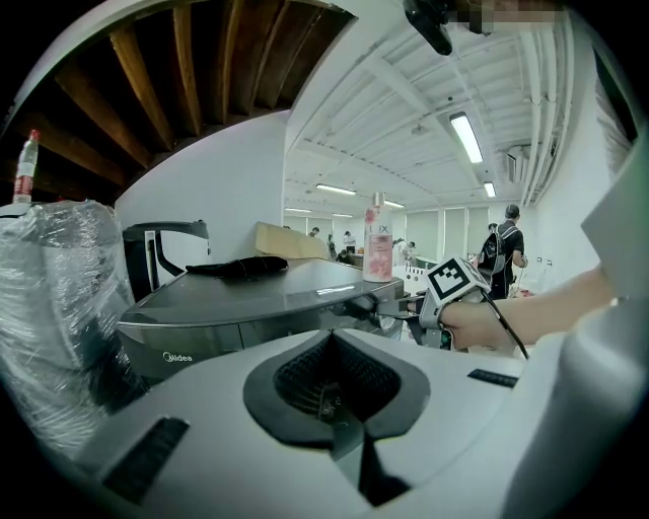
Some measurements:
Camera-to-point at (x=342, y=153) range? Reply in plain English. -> The image puts the point at (x=342, y=153) at a depth of 8.4 feet.
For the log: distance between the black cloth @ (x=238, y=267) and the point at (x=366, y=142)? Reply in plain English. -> Between the black cloth @ (x=238, y=267) and the point at (x=366, y=142), the distance is 9.1 feet.
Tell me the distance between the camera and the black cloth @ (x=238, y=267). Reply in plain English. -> The black cloth @ (x=238, y=267) is at a depth of 1.3 feet.
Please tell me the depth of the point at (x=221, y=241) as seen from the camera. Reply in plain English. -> In camera coordinates, the point at (x=221, y=241) has a depth of 4.2 feet.
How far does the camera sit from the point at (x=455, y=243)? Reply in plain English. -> The point at (x=455, y=243) lies at roughly 15.1 feet from the camera.
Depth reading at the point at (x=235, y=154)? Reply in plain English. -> The point at (x=235, y=154) has a depth from the camera of 3.9 feet.
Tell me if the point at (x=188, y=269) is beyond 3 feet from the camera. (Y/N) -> N.
